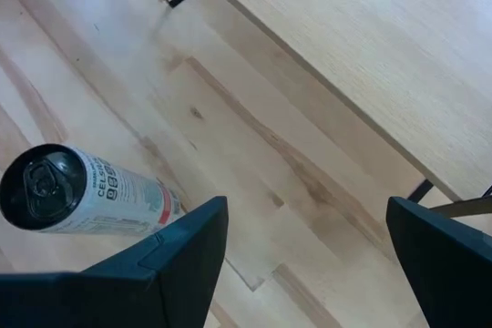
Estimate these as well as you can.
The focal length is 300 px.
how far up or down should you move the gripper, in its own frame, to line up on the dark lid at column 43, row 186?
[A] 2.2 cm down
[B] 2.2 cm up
A
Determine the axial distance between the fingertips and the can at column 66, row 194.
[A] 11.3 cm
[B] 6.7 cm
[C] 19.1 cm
B
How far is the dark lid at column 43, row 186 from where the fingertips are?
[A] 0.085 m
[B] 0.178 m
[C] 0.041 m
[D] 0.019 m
B
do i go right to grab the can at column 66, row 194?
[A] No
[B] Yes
A
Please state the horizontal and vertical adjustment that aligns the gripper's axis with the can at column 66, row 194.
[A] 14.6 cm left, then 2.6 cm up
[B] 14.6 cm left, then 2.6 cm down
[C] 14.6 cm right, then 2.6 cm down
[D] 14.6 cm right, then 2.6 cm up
B
